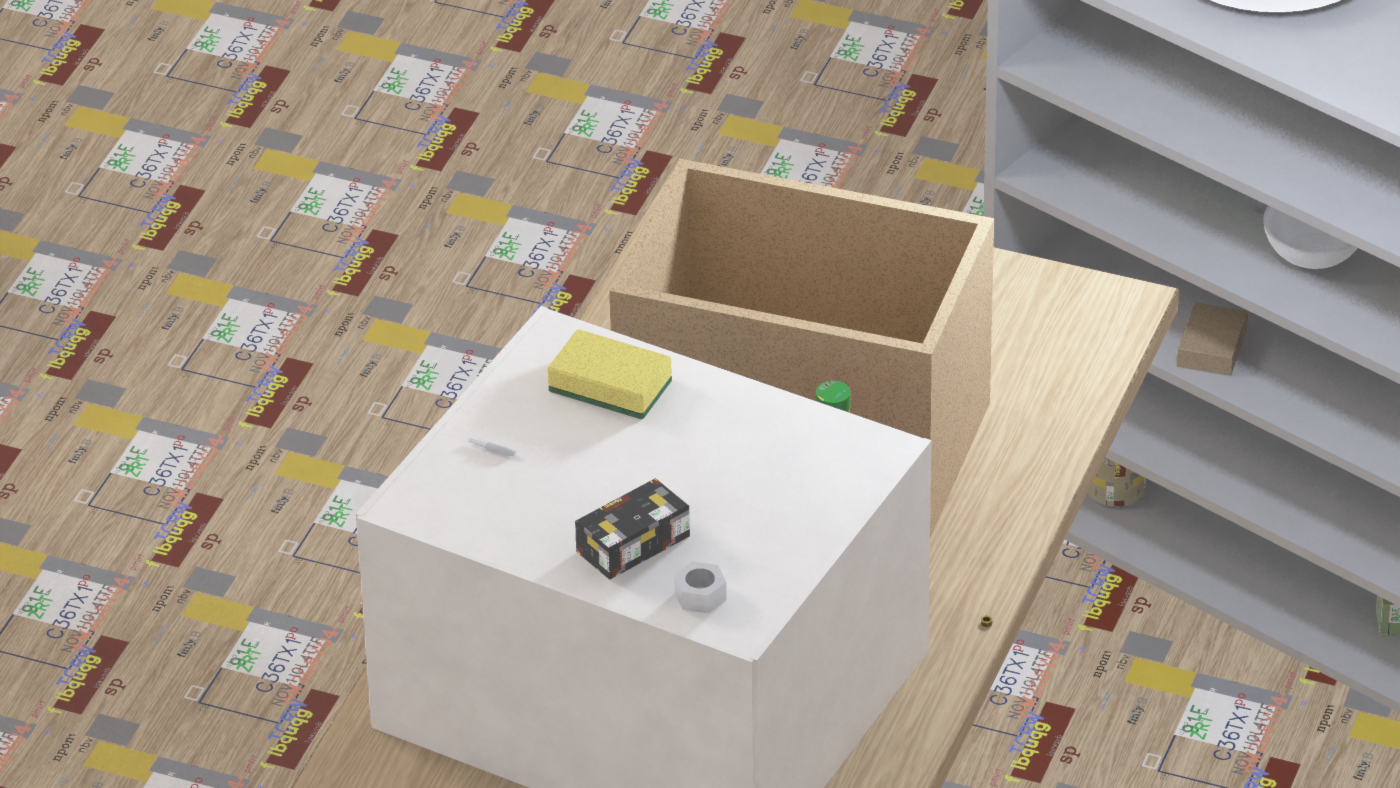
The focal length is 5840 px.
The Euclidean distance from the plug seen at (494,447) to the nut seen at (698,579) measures 25 centimeters.
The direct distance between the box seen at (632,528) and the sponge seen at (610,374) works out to 21 centimeters.
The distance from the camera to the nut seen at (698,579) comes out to 487 centimeters.
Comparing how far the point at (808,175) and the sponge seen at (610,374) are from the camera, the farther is the point at (808,175).
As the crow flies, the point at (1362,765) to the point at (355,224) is 145 centimeters.
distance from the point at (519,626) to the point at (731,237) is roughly 60 centimeters
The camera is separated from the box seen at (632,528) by 488 centimeters.
